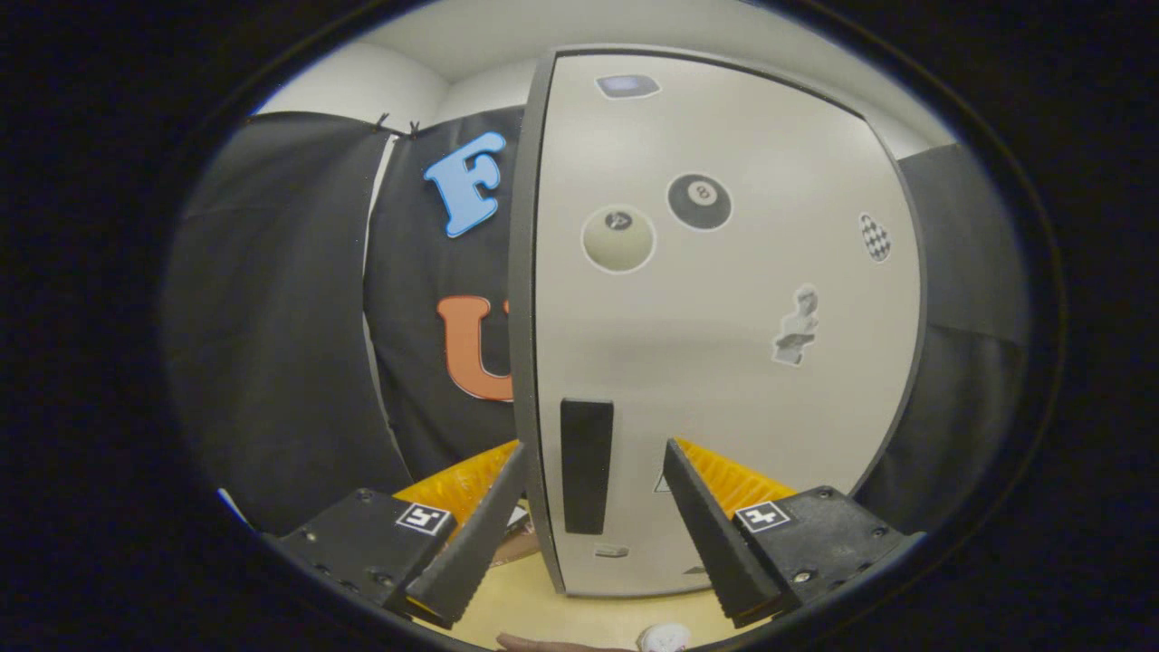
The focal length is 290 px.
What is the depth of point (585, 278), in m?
0.195
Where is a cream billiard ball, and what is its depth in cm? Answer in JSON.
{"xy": [618, 238], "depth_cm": 18.7}
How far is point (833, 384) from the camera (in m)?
0.186
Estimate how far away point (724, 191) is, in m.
0.171
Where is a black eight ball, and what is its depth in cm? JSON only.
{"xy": [699, 201], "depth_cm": 17.5}
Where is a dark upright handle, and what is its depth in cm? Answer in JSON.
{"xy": [586, 465], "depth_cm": 22.1}
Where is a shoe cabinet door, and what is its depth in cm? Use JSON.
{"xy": [715, 361], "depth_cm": 19.5}
